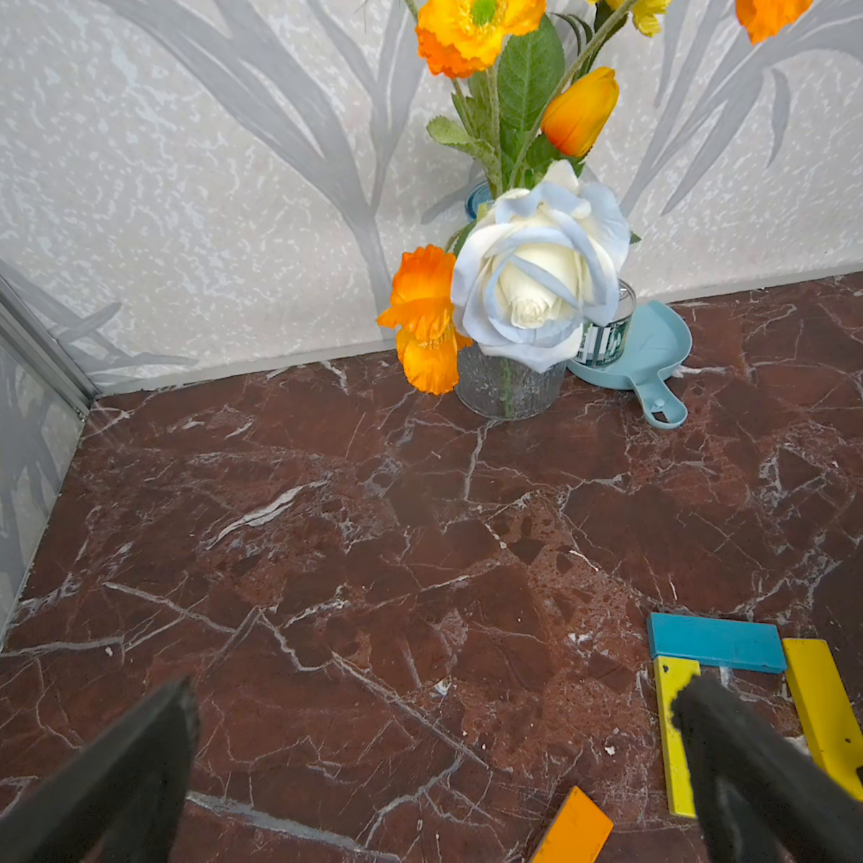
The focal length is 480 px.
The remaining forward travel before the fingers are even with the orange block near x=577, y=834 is 100 mm.
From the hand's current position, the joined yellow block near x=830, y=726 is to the right.
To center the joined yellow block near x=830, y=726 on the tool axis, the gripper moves 264 mm right and 225 mm down.
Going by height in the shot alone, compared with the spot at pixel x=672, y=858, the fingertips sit higher.
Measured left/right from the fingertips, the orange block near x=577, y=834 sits 88 mm right.
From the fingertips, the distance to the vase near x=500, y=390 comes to 413 mm.
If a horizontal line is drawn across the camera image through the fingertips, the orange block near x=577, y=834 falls below it.
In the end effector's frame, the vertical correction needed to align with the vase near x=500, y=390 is 103 mm down.
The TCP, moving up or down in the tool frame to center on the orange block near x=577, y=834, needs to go 260 mm down.
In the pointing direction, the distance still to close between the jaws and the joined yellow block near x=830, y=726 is 142 mm.
